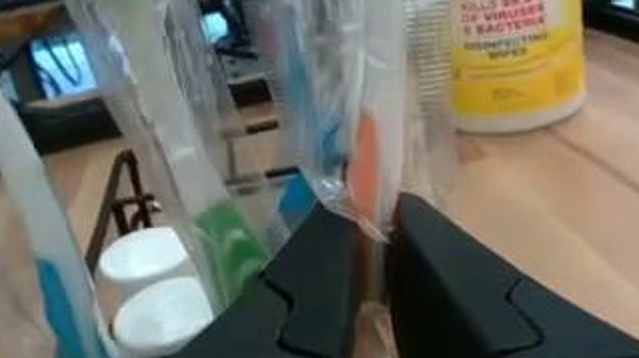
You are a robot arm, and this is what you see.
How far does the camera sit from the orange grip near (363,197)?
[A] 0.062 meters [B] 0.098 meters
[B]
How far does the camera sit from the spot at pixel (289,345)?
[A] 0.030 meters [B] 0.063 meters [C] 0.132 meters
[B]
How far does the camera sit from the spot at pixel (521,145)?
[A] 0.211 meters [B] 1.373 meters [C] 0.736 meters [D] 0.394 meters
[D]
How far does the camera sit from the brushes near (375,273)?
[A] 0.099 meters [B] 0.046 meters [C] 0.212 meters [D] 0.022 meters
[A]
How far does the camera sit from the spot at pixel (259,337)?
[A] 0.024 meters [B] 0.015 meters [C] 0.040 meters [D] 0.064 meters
[D]
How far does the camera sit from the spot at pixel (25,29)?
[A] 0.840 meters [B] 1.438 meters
[B]
